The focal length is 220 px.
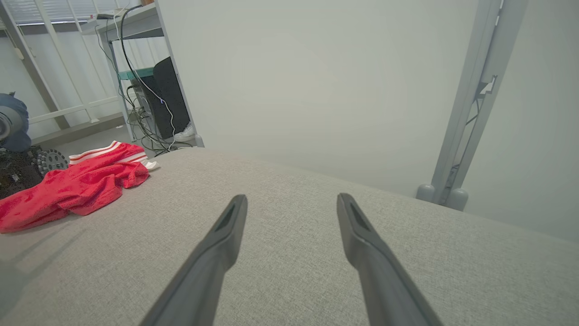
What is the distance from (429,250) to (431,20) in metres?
0.450

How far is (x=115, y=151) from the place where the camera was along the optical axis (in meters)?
0.467

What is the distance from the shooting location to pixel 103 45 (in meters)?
1.365

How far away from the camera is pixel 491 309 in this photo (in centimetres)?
18.1

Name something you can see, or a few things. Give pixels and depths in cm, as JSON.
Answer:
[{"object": "garment", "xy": [73, 184], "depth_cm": 35.8}]

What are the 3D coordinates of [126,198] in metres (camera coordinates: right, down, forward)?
(-0.282, 0.031, 0.385)

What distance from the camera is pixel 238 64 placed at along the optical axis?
2.421ft

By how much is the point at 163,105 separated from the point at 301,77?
1.487 meters

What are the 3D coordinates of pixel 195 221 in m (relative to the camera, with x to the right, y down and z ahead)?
(-0.130, 0.055, 0.310)

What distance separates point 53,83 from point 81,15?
681mm

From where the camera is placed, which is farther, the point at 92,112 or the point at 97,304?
the point at 92,112

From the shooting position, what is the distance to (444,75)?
17.83 inches

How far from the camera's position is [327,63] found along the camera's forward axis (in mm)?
577

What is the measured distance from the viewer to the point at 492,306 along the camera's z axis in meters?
0.184

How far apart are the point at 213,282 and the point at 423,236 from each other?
10.66 inches

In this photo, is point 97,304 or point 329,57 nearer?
point 97,304

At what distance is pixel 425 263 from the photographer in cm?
22.6

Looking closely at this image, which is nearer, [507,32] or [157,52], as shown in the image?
[507,32]
